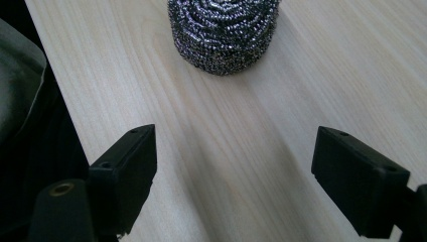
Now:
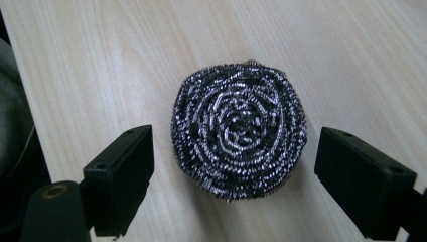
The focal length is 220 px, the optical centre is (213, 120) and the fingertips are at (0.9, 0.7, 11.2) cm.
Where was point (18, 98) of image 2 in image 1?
[20, 71]
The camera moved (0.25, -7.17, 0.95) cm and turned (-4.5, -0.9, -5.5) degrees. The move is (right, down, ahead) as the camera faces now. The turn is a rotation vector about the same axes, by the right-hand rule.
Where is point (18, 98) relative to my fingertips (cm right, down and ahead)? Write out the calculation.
Same point in image 1: (20, 71)
Lens distortion: small
With the camera's turn undone = (20, 71) rotated by (4.5, 0.9, 5.5) degrees = (28, 35)
Parallax in y = 35 - 98 = -63 px
Pixels from centre = 35 - 120 = -85 px
Depth = (focal length * move down - pixels from centre * move ahead) / parallax = (220 * (-7.17) - (-85) * 0.95) / (-63) = (-1577.4 - (-80.75)) / (-63) = -1496.65 / (-63) = 23.8 cm
Right of the camera ~ -21.3 cm
Down from the camera ~ -2.5 cm
From the fingertips = (right, down, depth) - fingertips = (-21.3, -2.5, 23.8) - (0.9, 0.7, 11.2) = (-22.2, -3.2, 12.6) cm
If I closed now, would that point be between the fingertips? no
